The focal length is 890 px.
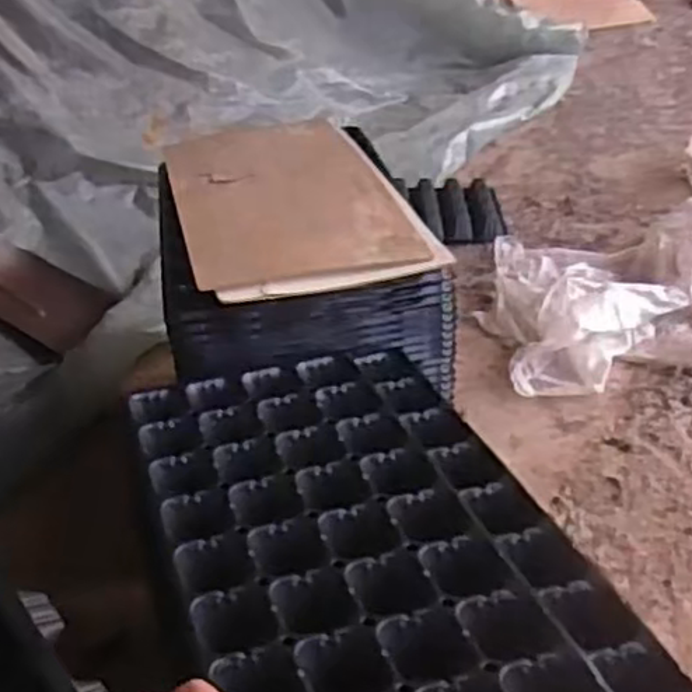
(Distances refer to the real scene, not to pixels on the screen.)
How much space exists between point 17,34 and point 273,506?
5.600 ft

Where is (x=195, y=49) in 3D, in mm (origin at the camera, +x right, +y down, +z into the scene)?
(-417, -812, 2413)

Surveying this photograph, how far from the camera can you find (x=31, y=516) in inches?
49.46

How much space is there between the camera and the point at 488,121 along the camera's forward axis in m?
2.612

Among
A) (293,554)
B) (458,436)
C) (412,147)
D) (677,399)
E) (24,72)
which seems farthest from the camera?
(412,147)

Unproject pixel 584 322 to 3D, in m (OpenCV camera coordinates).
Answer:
(0.374, -0.036, 1.518)

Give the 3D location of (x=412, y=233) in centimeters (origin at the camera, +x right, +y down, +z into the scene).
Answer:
(7.0, -12.7, 102.9)

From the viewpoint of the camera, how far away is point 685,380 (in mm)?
1524

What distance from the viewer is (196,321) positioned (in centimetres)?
94.2

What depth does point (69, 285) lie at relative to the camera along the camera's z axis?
1818mm

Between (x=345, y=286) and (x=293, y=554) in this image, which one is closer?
(x=293, y=554)

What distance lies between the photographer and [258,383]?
0.918m

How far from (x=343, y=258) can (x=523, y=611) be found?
1.486 feet

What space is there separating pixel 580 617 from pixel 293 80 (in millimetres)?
2209

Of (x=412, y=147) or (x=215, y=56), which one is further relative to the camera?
(x=215, y=56)

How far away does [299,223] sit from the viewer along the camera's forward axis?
1030 millimetres

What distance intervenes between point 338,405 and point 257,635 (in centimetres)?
30.1

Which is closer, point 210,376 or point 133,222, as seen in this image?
point 210,376

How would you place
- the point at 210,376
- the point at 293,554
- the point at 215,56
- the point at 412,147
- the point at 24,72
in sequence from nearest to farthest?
the point at 293,554 < the point at 210,376 < the point at 24,72 < the point at 412,147 < the point at 215,56

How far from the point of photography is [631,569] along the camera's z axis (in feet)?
3.844

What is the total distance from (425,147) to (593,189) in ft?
1.304

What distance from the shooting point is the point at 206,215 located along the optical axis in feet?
3.623

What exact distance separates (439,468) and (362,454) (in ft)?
0.223
